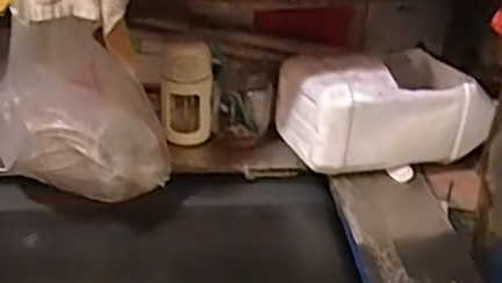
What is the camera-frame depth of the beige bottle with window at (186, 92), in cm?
102.7
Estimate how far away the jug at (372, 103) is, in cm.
100.9
